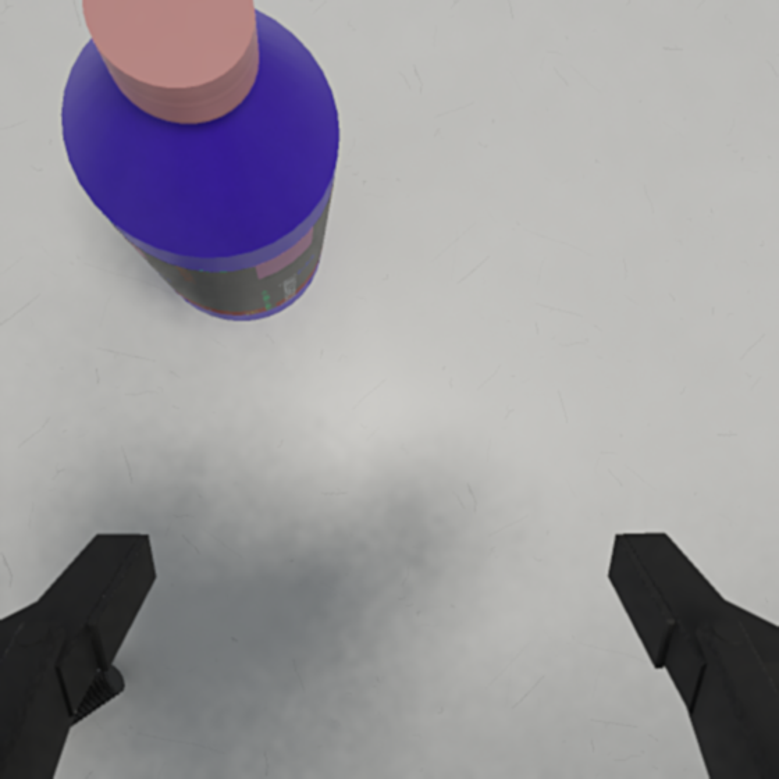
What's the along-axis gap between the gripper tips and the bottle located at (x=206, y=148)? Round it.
4 cm.
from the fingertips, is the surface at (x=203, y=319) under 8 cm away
No.
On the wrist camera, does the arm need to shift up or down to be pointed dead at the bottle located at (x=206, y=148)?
Needs to go up.
